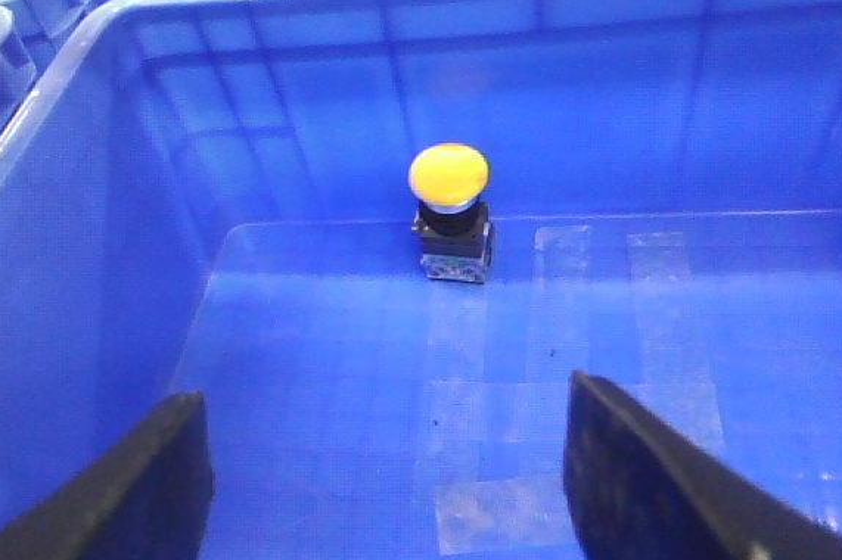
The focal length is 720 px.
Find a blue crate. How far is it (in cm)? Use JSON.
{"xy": [185, 218], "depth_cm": 41.8}
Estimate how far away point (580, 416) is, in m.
0.11
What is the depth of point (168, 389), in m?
0.40
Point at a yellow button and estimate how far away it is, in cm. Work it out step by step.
Location: (450, 174)
Endpoints: (409, 174), (488, 174)
Span in the image = 488 - 409 = 79 px
True span ≈ 3.9 cm
Depth = focal length * true span / span in the image = 720 * 3.9 / 79 = 35.5 cm
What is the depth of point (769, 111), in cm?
34.7
